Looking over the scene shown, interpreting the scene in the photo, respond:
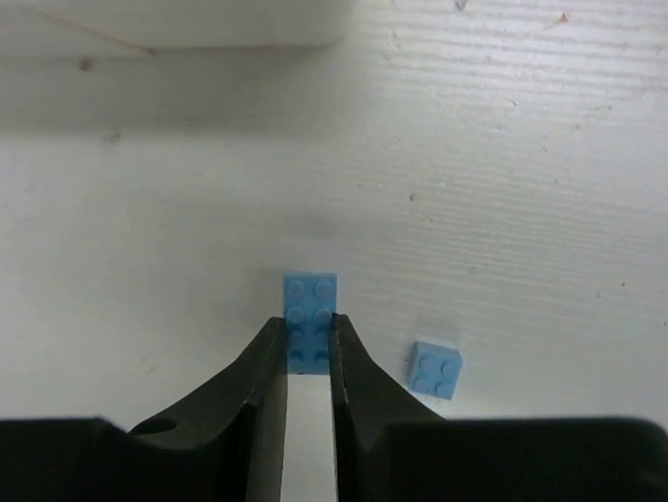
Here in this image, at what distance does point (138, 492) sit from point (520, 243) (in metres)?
0.16

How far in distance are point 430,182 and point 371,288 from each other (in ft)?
0.14

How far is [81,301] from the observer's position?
19.5 cm

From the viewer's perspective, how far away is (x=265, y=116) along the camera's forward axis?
0.577 feet

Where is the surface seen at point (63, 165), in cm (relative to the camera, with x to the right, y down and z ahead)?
(-9.9, -3.1, 18.5)

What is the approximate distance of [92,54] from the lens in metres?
0.17

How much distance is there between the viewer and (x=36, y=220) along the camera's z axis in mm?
190

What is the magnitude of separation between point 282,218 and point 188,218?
0.114 ft

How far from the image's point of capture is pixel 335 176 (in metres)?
0.18

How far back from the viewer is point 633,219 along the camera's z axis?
0.567 feet

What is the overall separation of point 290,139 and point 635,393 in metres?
0.15

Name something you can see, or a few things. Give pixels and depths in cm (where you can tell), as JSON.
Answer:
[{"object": "light-blue brick", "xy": [312, 292], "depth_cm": 14.9}, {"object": "tray", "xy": [134, 8]}]

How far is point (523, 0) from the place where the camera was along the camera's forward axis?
0.16 meters

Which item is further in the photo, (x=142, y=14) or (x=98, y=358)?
(x=98, y=358)

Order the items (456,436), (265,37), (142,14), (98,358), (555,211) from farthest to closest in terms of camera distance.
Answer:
(98,358)
(555,211)
(265,37)
(142,14)
(456,436)

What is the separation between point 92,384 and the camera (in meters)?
0.20

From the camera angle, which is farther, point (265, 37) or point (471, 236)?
point (471, 236)

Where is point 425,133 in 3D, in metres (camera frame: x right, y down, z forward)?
(0.031, -0.040, 0.173)
